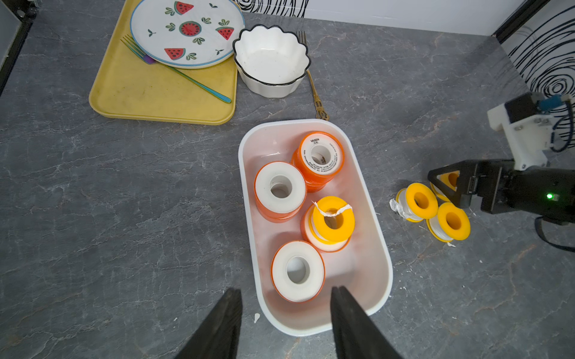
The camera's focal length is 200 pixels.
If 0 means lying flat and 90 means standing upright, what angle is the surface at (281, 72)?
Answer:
2 deg
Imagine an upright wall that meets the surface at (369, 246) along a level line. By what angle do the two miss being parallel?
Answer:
8 deg
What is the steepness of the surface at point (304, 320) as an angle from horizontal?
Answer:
80 deg
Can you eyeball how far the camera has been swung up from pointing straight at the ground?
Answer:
24 deg
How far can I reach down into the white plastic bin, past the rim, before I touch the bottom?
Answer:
63 mm
